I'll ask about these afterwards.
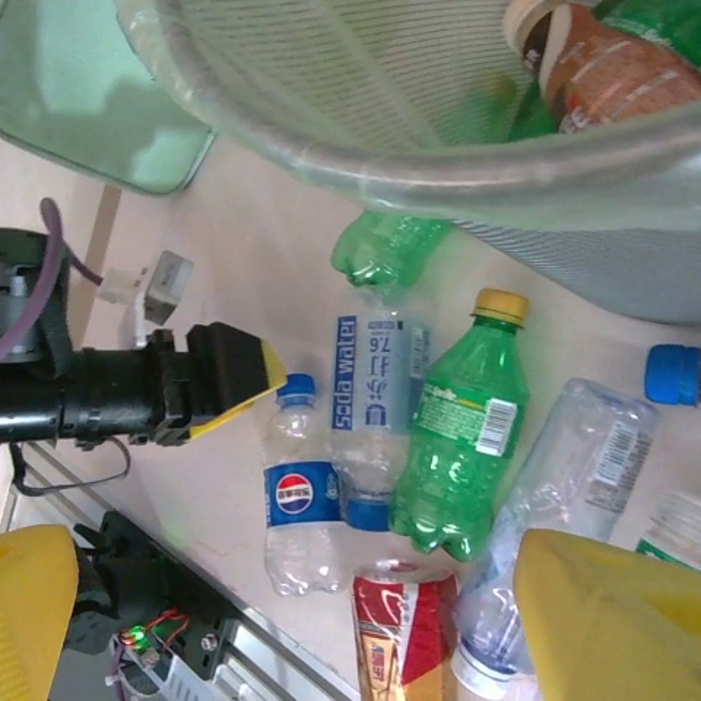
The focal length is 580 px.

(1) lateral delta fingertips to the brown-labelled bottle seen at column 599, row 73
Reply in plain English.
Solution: 0.134 metres to the right, more or less.
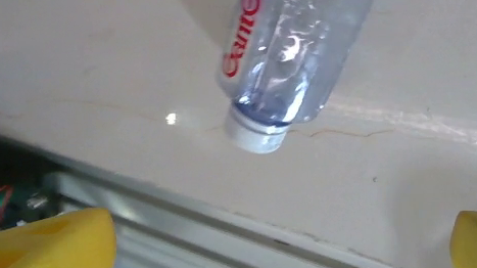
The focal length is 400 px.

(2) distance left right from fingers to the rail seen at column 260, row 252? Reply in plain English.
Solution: It comes to 0.014 metres to the left.
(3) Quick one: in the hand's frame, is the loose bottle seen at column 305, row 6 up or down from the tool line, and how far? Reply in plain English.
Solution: A correction of 0.030 metres up.
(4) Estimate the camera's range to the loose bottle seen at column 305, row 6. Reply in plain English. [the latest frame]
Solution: It's roughly 0.156 metres from the lens.
